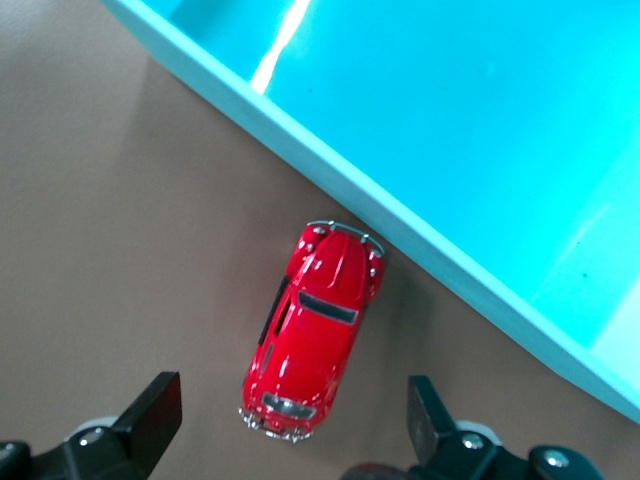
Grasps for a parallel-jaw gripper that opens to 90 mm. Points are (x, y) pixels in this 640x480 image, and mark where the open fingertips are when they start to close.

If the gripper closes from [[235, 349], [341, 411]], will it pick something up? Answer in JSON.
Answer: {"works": true}

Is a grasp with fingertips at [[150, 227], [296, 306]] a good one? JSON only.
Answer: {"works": false, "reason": "finger_hits_object"}

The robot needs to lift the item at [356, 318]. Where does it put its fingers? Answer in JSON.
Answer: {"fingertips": [[249, 306], [366, 354]]}

